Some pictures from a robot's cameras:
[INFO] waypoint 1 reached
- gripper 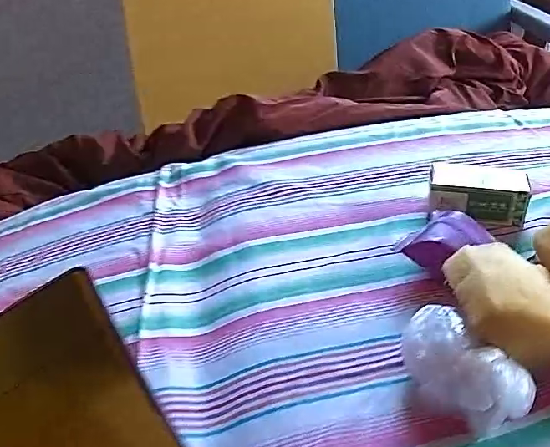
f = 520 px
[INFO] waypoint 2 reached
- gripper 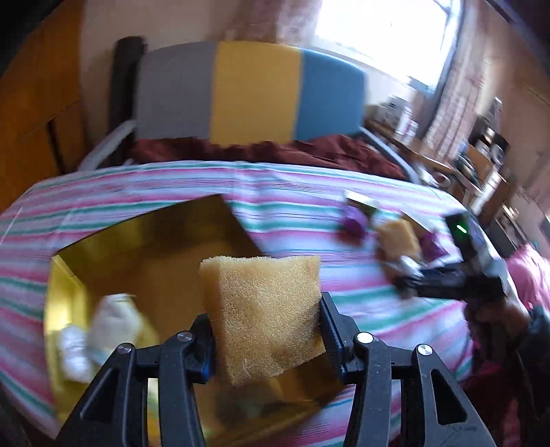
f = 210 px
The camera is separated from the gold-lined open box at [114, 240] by twenty-three centimetres.
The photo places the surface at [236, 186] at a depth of thirty-nine centimetres.
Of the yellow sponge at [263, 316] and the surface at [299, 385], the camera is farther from the surface at [299, 385].
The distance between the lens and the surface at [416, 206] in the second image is forty-nine centimetres.
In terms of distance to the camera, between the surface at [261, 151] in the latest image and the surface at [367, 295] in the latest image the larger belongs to the surface at [261, 151] in the latest image.
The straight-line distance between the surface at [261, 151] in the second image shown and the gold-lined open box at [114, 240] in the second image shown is thirty-eight centimetres.
